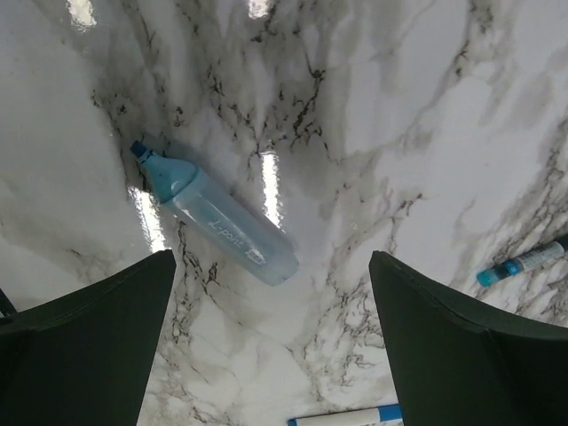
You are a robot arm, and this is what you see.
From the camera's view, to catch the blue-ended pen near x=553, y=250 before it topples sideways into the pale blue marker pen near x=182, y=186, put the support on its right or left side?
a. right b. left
b
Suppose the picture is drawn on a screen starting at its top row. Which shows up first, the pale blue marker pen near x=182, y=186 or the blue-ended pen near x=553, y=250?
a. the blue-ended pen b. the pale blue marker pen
b
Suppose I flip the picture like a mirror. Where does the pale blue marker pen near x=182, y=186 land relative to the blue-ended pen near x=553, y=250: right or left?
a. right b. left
a
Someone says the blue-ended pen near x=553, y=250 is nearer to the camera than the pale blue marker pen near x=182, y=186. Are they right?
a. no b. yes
a
